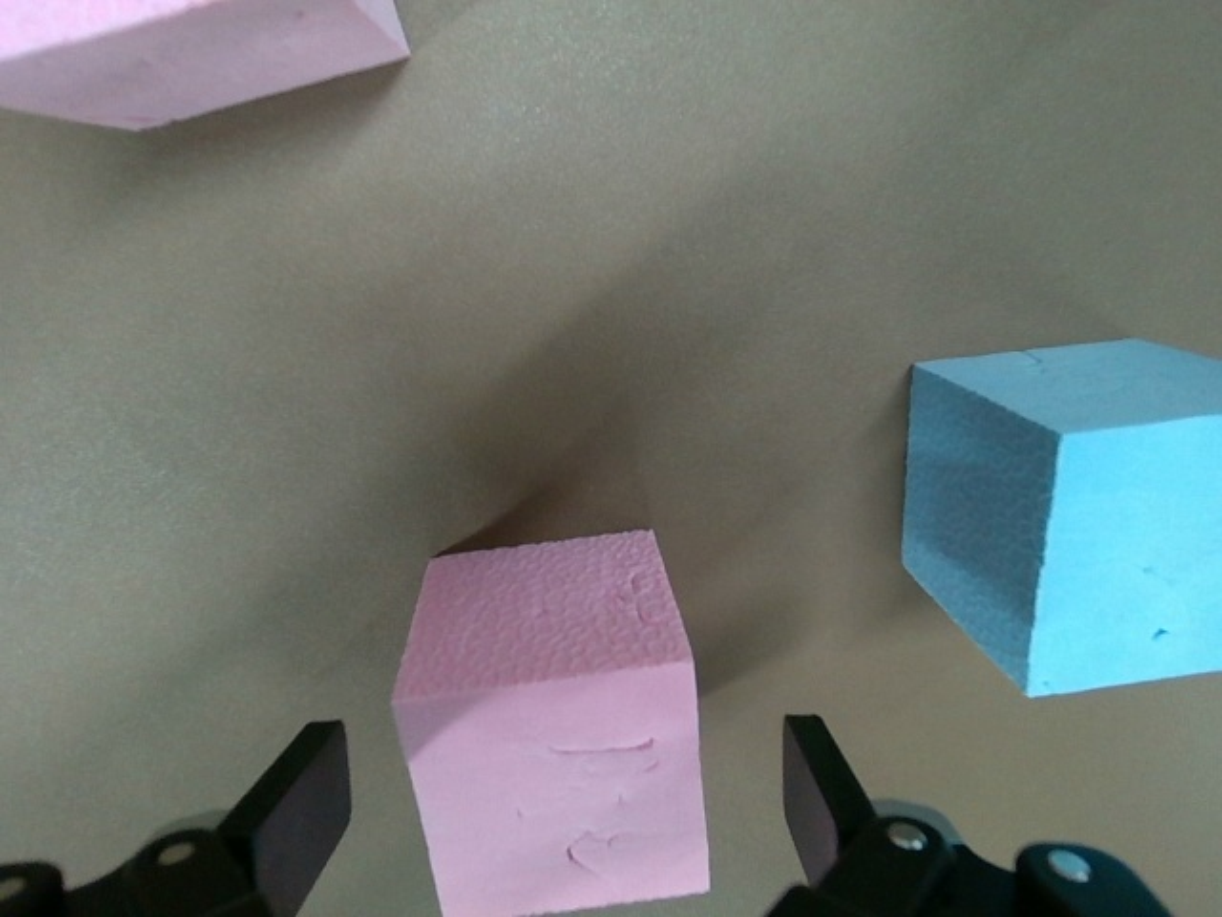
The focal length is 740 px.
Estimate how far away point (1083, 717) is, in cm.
23.3
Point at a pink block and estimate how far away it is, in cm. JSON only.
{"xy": [545, 692], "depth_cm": 14.0}
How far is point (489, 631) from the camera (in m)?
0.157
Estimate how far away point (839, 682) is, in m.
0.218
